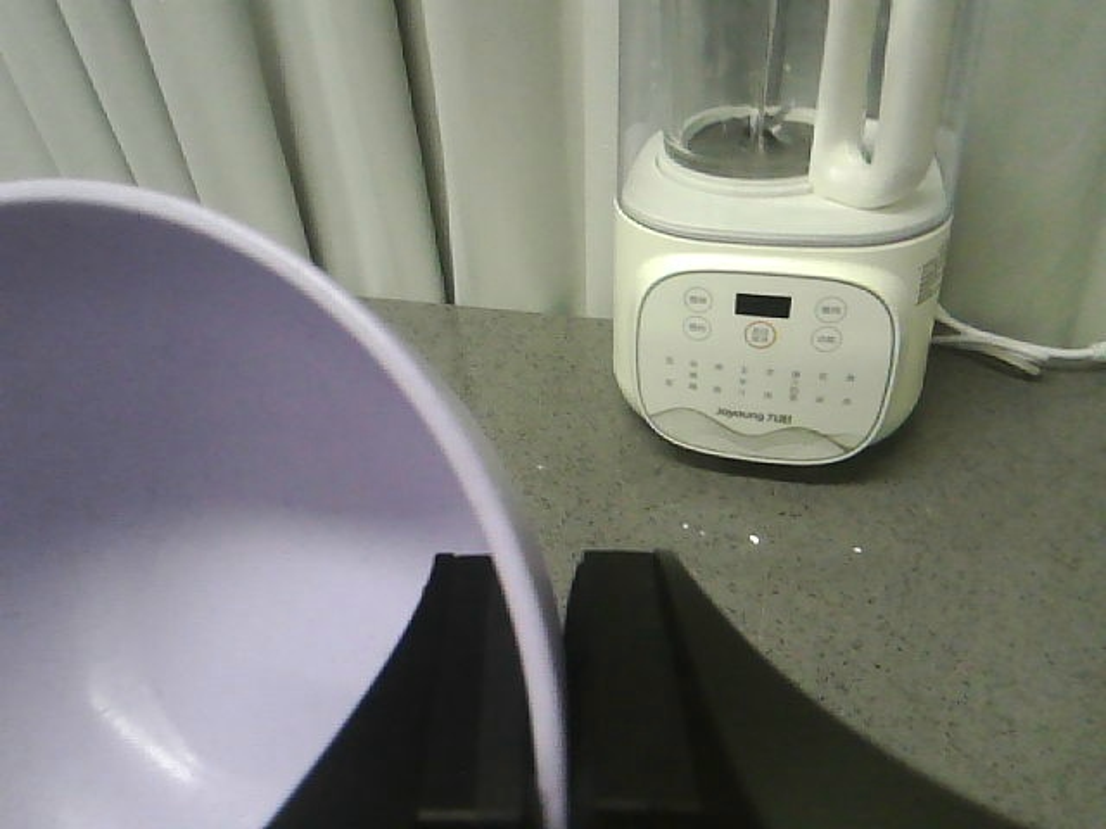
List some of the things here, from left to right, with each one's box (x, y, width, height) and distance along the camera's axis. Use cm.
1. white curtain: [0, 0, 1106, 345], 68.9 cm
2. white blender: [613, 0, 367, 465], 50.8 cm
3. white power cord: [931, 306, 175, 71], 62.2 cm

